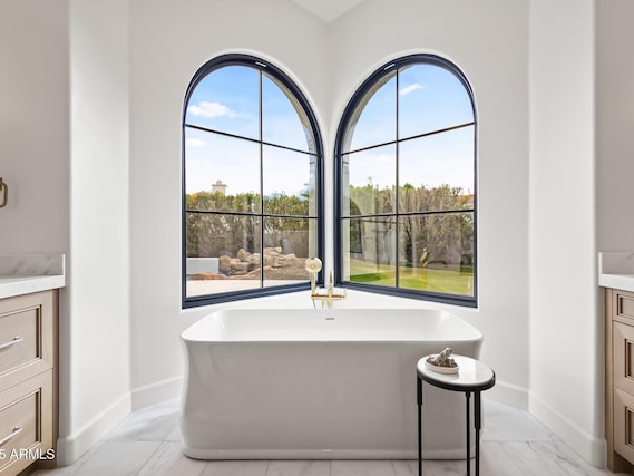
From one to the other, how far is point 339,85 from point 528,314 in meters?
2.45

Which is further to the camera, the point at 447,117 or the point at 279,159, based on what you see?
the point at 279,159

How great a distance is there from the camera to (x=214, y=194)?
275 centimetres

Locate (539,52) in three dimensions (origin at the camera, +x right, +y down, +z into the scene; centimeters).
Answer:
(132, -109, 206)

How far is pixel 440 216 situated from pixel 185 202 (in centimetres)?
189

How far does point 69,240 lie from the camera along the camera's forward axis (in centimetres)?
177

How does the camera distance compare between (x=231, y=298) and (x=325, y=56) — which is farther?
(x=325, y=56)

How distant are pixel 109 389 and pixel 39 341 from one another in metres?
0.58

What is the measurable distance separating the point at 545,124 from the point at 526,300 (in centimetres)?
106

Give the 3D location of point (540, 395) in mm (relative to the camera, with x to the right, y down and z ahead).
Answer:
(1309, 917, 2031)

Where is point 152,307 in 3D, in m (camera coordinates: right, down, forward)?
(-1.06, 0.44, 2.34)

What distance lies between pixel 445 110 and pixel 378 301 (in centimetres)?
161

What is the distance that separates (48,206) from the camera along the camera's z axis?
1776 millimetres

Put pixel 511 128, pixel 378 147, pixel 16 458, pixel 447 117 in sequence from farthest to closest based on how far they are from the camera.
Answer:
pixel 378 147
pixel 447 117
pixel 511 128
pixel 16 458

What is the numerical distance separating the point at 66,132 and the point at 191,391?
139 centimetres

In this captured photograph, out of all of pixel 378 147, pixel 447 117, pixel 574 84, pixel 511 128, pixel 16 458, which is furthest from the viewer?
pixel 378 147

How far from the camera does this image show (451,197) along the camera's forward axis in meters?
2.64

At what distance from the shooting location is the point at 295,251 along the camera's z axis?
3.25 metres

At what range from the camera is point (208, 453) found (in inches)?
68.1

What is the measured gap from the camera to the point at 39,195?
177 cm

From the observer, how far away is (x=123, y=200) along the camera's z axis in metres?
2.20

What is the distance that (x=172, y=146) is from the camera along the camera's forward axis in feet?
7.96

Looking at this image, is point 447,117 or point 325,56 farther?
point 325,56
